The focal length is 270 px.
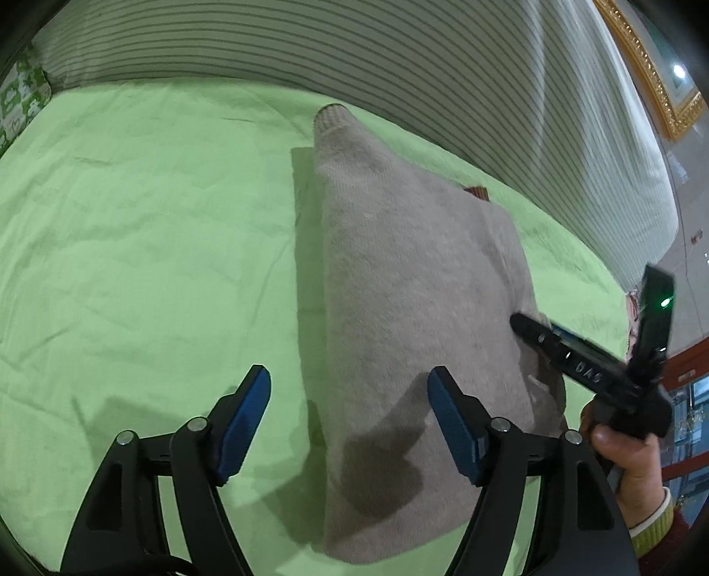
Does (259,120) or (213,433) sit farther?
(259,120)

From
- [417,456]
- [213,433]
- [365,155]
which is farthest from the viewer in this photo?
[365,155]

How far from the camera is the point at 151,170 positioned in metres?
0.142

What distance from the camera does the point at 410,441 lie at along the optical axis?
0.112 metres

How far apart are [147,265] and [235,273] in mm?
60

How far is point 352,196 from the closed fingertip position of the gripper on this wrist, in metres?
0.093

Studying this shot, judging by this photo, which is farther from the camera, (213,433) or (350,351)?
(350,351)

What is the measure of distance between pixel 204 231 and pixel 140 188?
0.066 metres

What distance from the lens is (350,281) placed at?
0.448 feet

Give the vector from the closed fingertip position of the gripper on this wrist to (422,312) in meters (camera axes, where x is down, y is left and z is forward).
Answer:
(-0.026, -0.036, 0.004)

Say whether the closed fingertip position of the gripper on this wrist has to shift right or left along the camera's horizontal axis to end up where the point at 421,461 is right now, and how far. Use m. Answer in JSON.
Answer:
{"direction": "right", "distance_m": 0.034}

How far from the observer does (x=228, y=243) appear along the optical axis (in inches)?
6.08

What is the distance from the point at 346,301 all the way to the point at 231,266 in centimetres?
7.5

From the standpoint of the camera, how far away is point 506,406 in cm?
14.9

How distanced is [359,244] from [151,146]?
0.181 meters

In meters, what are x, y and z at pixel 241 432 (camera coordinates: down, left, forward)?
(0.045, 0.036, 0.077)

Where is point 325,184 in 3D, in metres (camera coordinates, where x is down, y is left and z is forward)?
(-0.067, 0.016, 0.155)

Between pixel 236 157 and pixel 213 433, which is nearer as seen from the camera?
pixel 213 433

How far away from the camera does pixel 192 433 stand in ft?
0.211

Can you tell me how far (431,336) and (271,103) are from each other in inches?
8.36

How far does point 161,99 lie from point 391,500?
1.094 feet

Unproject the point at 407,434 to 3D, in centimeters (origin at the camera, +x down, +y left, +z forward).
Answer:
(6.4, -2.6, 11.3)

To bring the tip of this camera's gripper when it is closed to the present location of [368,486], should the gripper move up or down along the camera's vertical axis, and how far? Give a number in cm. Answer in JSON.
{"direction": "down", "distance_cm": 5.4}

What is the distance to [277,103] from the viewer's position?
7.01 inches

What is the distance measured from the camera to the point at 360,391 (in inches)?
4.69

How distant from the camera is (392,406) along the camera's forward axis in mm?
116

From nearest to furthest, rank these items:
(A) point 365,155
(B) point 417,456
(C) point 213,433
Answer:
(C) point 213,433 → (B) point 417,456 → (A) point 365,155
